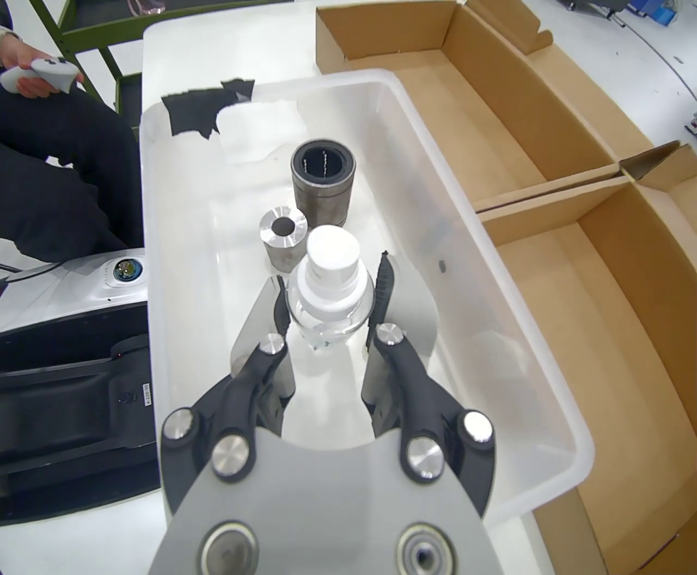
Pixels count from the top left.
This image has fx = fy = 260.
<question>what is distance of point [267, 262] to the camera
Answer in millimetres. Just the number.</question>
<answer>243</answer>
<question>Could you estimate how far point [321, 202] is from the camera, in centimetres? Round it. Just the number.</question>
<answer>21</answer>
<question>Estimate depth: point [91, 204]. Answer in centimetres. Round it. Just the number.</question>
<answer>45</answer>
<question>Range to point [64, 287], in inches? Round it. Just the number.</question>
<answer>18</answer>
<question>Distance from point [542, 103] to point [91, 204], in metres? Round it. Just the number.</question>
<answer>0.72</answer>
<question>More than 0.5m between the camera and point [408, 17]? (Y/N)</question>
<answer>N</answer>
